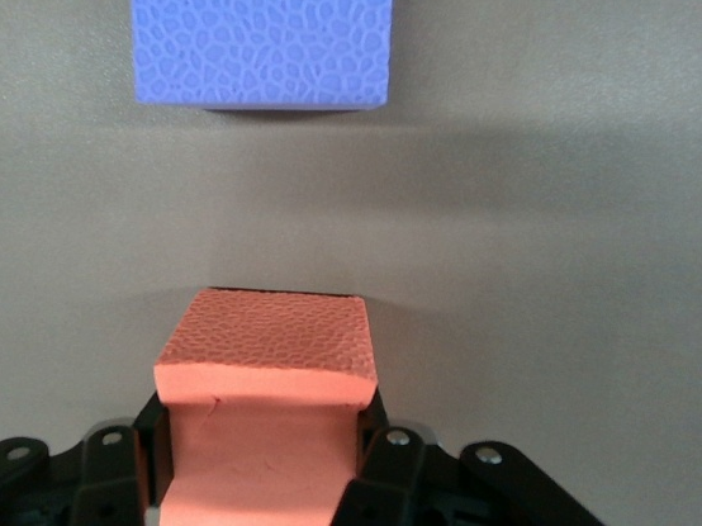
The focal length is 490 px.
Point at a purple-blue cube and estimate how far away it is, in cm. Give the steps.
Pixel: (264, 13)
Opposite edges: (133, 13), (390, 13)
Size in the image = 390 − 133 = 257 px
True size ≈ 5.9 cm
Depth = focal length × true size ÷ size in the image = 490 × 5.9 ÷ 257 = 11.2 cm
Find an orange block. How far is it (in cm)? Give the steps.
Pixel: (266, 373)
Opposite edges: (169, 407), (364, 407)
Size in the image = 364 − 169 = 195 px
True size ≈ 5.3 cm
Depth = focal length × true size ÷ size in the image = 490 × 5.3 ÷ 195 = 13.3 cm
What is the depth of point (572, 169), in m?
0.170
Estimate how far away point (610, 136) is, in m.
0.167
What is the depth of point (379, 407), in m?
0.135
